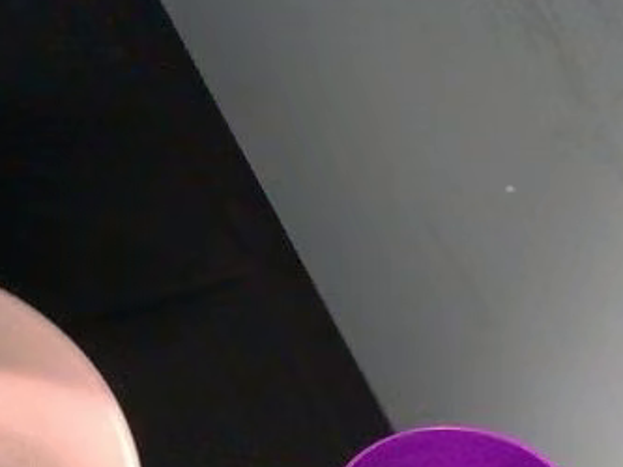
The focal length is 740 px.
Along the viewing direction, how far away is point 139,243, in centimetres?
I'd estimate 39.4 centimetres.
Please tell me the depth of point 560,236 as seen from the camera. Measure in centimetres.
The camera is 67.0 centimetres from point 560,236.
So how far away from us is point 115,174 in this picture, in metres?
Maybe 0.407 metres.
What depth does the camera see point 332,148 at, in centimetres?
80.2 centimetres, roughly.
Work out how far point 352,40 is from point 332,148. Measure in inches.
The distance is about 4.5 inches.
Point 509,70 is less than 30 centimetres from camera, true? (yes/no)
No
